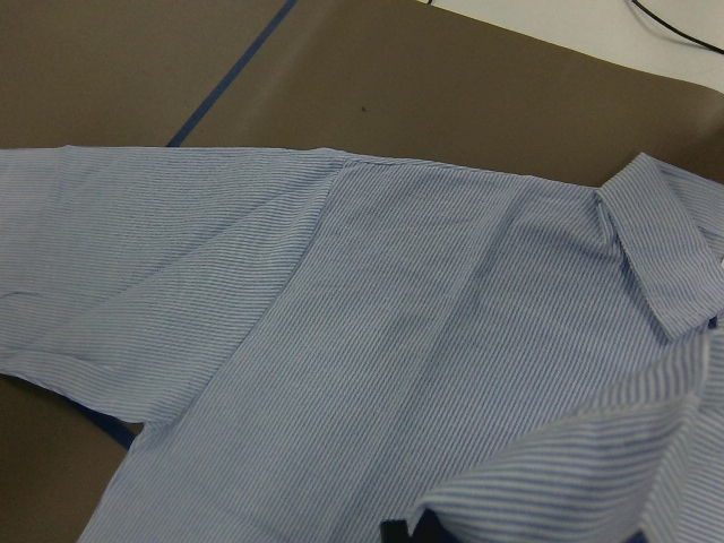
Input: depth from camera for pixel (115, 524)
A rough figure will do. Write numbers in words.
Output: three hundred seven millimetres
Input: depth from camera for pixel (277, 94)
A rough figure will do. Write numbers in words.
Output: four hundred twenty-one millimetres
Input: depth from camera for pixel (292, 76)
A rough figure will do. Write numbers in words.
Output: four hundred twenty-seven millimetres
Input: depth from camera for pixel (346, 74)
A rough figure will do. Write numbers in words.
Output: four hundred twenty millimetres
